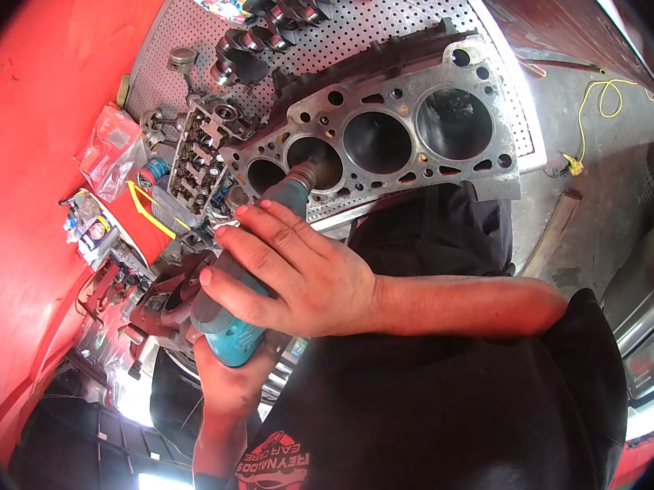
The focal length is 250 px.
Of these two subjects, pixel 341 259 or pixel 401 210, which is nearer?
pixel 341 259

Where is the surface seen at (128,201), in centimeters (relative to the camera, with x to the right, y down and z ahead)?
(-79.0, -18.3, 76.1)

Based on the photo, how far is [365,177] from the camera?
10.69 inches

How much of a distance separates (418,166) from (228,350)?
24.2 centimetres

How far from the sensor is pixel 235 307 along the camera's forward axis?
0.149 meters

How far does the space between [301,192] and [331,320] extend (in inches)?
4.85

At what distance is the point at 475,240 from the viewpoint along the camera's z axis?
0.372 meters

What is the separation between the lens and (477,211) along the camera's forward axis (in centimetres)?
39.6

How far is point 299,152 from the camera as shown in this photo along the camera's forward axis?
300mm

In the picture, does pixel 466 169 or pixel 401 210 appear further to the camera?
pixel 401 210

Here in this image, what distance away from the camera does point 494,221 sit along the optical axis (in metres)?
0.383

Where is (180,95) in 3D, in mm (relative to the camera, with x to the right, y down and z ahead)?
(-412, -425, 526)

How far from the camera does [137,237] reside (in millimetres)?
850

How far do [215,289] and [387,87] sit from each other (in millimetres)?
214

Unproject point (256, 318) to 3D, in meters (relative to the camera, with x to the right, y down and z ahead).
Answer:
(-0.046, 0.047, 0.153)

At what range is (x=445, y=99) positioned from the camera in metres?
0.369

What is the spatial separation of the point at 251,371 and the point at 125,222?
0.997 metres

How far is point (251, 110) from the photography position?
1.727 ft

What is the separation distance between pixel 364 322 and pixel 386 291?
0.112 feet

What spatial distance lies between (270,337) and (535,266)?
1632 millimetres
